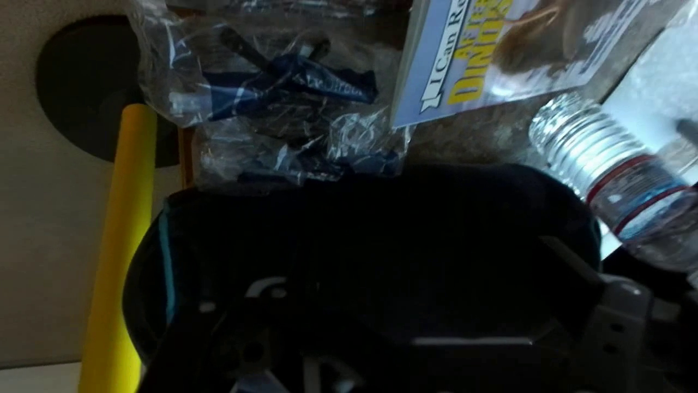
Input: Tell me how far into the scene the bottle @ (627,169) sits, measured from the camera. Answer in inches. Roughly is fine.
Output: about 13 inches
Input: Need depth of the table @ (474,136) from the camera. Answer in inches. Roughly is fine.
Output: about 15 inches
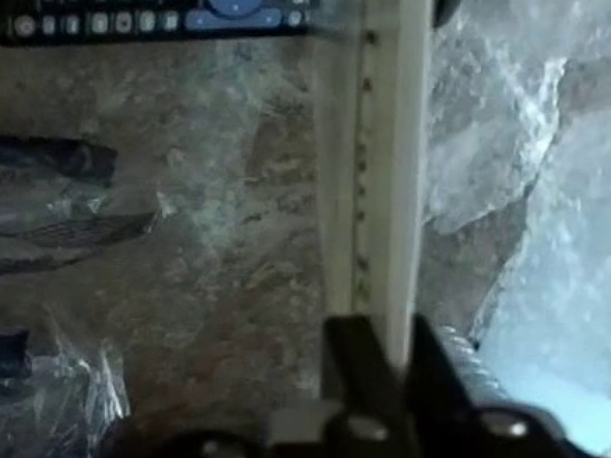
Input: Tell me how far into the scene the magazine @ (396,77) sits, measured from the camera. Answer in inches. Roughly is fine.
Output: about 6 inches
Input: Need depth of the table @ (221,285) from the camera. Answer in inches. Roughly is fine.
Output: about 21 inches
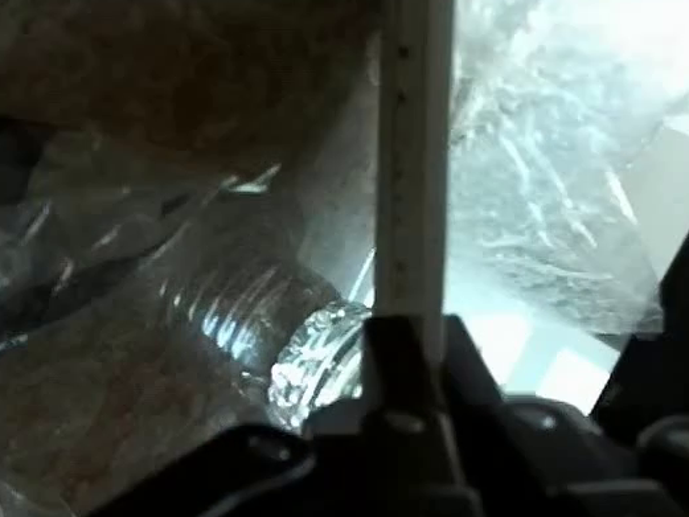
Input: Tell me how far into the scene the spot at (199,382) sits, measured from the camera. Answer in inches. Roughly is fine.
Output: about 13 inches
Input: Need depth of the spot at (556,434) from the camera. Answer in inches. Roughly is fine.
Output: about 5 inches
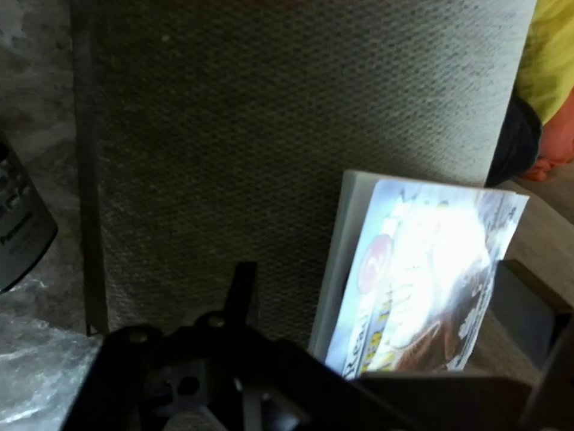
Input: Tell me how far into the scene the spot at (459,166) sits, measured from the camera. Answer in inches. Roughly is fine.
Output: about 8 inches
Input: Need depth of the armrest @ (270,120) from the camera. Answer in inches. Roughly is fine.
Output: about 6 inches
